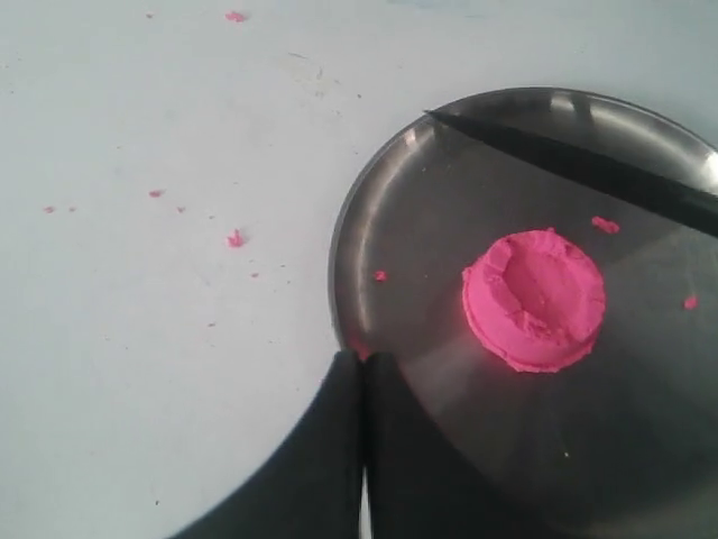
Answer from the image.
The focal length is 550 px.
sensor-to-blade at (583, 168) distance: 35 cm
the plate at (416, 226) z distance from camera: 33 cm
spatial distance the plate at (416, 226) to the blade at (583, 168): 11 cm
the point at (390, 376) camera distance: 10 cm
